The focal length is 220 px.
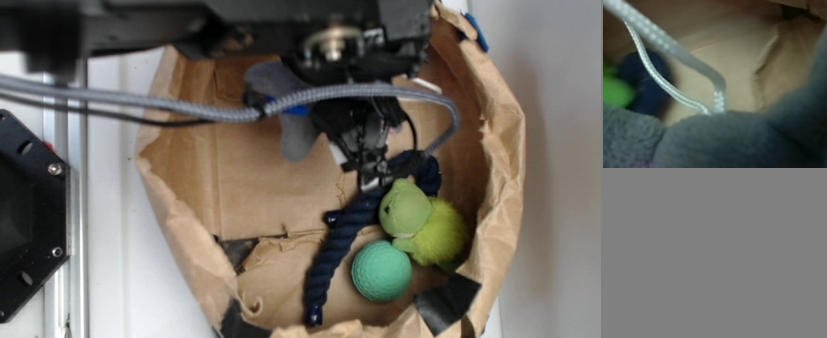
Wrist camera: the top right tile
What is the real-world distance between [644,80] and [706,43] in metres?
0.052

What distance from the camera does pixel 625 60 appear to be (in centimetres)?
15.0

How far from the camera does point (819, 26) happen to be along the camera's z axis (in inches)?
5.92

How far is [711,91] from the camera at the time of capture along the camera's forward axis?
0.157 m

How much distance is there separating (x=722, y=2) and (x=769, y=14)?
36 mm

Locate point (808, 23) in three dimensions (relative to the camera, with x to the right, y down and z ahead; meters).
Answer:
(0.067, -0.044, 0.155)

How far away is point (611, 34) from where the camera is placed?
146 mm

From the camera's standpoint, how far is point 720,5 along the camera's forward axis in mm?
154

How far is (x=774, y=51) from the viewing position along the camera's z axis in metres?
0.159

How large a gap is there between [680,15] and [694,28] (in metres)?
0.015

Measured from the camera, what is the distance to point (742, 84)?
0.512ft

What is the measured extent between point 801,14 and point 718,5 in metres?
0.061

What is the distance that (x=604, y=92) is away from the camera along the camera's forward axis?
0.119 m

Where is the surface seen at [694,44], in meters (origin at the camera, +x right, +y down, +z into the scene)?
(-0.015, -0.029, 0.161)

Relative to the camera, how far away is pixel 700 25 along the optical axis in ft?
0.526

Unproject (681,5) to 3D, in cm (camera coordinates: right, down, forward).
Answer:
(-2.3, -5.2, 14.6)

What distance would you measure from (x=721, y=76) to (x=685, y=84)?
27 millimetres
